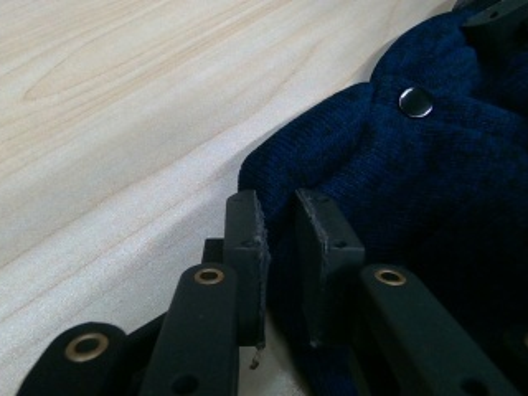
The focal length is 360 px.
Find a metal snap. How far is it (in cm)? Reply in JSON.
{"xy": [414, 101], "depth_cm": 11.1}
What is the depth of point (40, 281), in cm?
10.5
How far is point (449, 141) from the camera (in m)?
0.102
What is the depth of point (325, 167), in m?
0.097
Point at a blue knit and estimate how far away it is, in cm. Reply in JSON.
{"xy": [474, 190], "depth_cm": 9.6}
